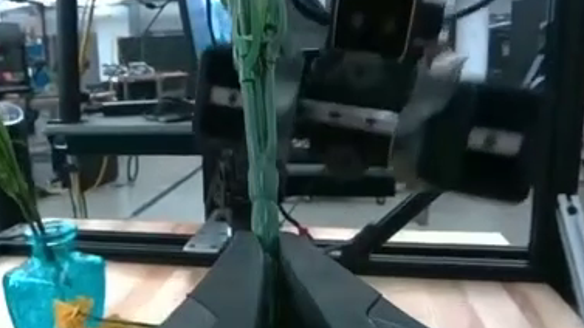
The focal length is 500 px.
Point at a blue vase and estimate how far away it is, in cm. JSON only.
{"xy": [62, 273], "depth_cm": 43.2}
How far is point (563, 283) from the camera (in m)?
0.554
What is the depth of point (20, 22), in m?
4.372
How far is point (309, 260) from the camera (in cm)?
8.9
